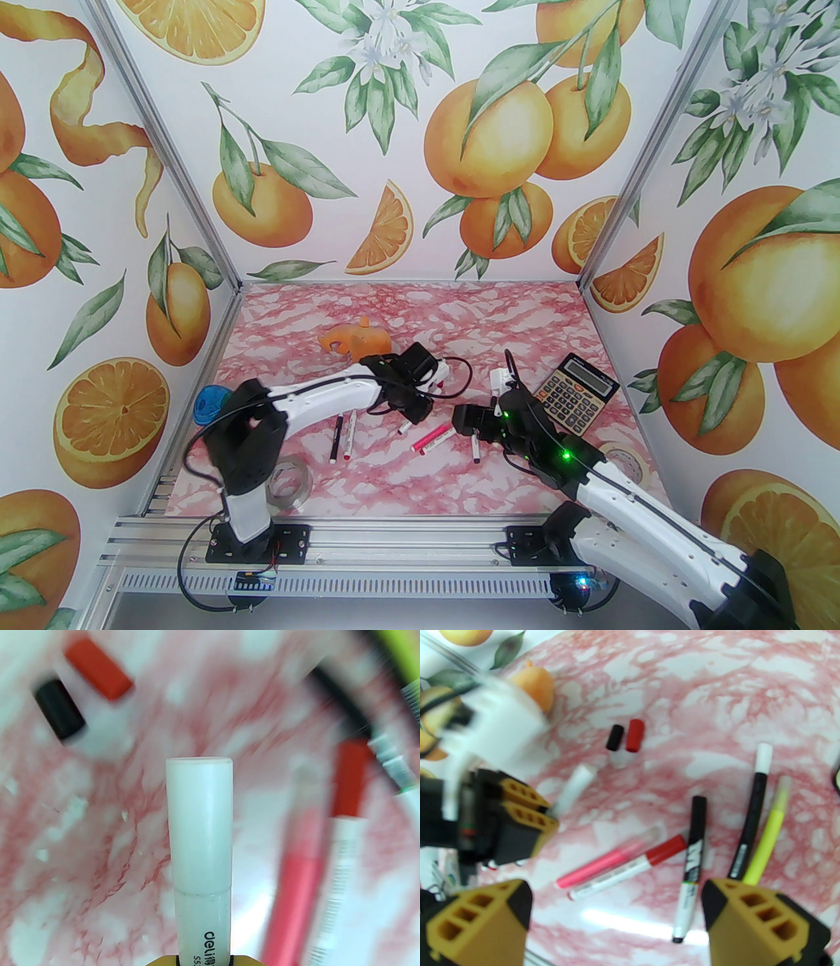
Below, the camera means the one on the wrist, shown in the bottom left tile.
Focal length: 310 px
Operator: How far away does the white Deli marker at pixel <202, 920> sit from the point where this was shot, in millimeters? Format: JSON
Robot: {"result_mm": 69}
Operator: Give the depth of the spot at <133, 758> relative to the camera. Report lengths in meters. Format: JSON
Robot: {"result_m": 0.137}
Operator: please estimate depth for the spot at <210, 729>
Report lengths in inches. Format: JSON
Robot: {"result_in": 5.6}
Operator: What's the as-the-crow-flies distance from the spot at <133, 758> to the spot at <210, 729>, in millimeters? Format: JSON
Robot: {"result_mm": 38}
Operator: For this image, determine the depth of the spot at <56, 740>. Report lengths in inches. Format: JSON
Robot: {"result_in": 5.2}
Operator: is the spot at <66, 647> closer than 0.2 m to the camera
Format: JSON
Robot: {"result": true}
